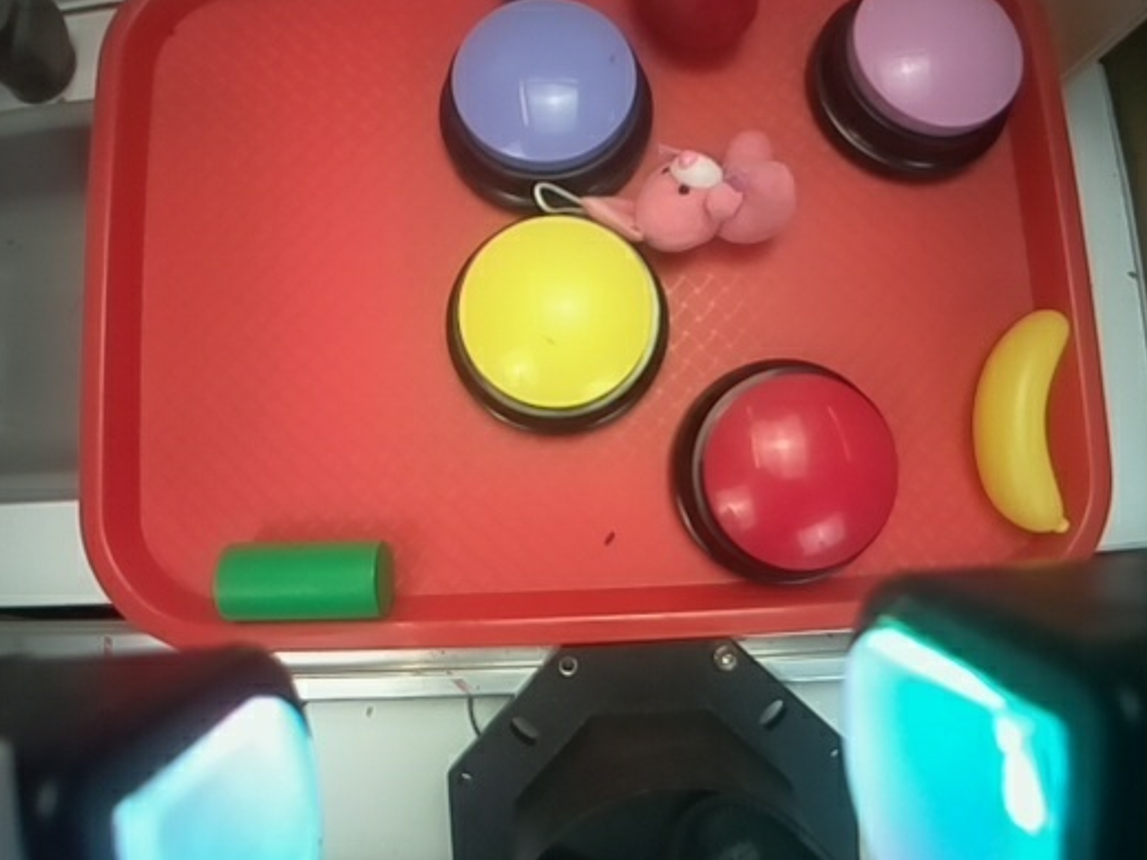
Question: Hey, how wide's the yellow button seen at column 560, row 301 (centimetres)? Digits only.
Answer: 7.3

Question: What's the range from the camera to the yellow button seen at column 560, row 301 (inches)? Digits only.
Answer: 10.2

